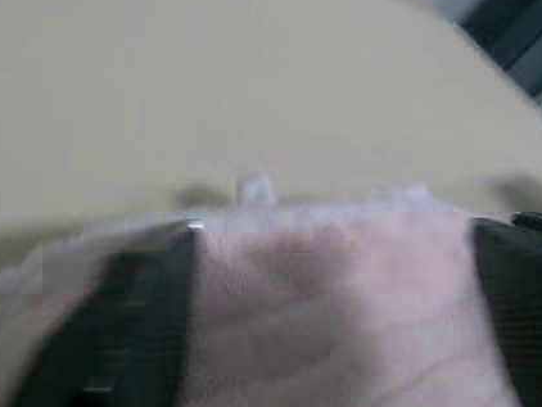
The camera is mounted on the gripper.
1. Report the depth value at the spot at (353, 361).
4.6 inches
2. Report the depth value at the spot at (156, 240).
3.8 inches
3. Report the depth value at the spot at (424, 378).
4.8 inches
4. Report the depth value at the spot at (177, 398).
3.3 inches
